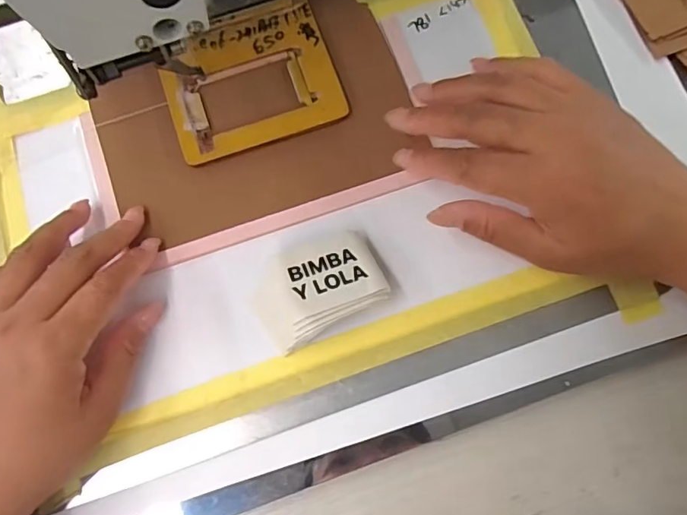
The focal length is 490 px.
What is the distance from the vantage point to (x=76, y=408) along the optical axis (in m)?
0.23

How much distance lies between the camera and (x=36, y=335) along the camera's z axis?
0.733ft

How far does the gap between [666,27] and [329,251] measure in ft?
0.86

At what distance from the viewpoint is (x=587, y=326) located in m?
0.28

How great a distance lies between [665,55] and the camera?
0.32 metres

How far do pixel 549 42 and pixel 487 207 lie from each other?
0.15m

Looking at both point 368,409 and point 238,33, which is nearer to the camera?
point 368,409

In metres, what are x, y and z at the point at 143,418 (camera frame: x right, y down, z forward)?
(-0.109, 0.088, 0.262)

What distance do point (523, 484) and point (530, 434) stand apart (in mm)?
28

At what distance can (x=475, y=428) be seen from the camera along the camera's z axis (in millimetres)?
282

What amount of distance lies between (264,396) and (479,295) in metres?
0.13

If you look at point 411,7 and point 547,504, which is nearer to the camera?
point 547,504

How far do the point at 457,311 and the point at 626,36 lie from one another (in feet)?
0.70

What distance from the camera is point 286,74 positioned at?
31.9 centimetres

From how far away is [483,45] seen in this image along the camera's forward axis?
32.6 cm

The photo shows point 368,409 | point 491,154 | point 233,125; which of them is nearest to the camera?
point 491,154

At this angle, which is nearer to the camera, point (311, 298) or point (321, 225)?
point (311, 298)

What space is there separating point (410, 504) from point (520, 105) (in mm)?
220

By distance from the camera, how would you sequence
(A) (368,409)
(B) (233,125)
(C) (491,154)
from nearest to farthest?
1. (C) (491,154)
2. (A) (368,409)
3. (B) (233,125)

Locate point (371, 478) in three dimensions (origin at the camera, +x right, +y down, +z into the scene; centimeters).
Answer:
(1.6, 12.6, 27.4)

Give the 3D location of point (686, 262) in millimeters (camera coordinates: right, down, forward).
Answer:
(165, 3, 239)

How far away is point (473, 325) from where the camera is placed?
271mm

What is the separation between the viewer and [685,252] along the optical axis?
23.6 centimetres
